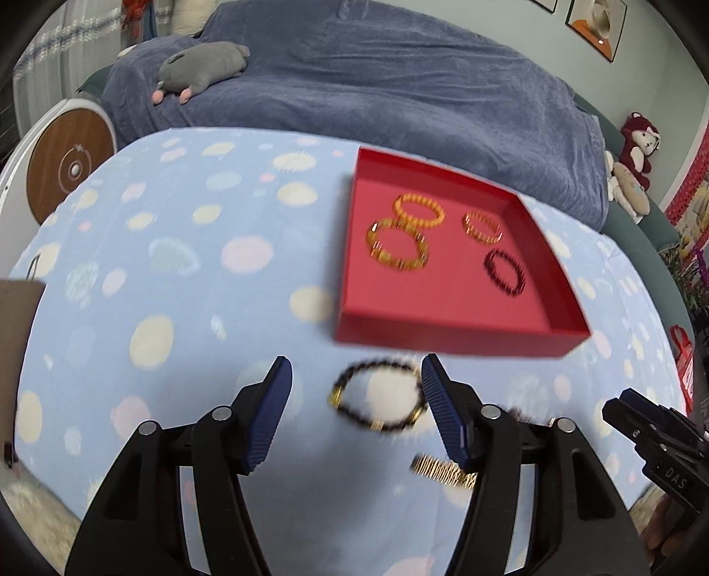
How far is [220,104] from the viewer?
672mm

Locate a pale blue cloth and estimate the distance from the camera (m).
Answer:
[177,275], 0.202 m

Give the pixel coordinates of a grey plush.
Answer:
(202,69)

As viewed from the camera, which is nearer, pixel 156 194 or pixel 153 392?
pixel 153 392

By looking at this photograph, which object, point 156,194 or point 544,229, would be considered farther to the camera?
point 544,229

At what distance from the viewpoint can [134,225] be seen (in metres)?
0.226

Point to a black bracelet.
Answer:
(379,397)

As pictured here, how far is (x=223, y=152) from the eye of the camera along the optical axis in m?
0.343

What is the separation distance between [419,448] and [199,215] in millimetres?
296

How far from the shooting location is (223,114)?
26.88 inches

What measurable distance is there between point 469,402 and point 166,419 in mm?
177

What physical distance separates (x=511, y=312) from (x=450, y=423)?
0.216m

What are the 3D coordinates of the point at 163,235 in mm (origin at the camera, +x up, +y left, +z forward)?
(55, 196, 226)

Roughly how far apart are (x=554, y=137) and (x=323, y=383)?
1.486 meters

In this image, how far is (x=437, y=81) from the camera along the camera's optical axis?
2.909ft

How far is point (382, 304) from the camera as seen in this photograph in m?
0.224

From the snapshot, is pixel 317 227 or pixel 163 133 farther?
pixel 163 133

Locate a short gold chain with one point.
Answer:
[446,472]

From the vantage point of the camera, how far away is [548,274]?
0.260 m

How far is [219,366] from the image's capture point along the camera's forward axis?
166 mm

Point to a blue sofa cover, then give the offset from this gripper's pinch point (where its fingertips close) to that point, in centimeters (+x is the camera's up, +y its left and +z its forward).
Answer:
(377, 80), offset (90.1, -9.2, 76.3)

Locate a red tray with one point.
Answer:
(452,319)

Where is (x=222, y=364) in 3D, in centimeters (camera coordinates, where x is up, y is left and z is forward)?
(-5.3, 9.1, 16.7)
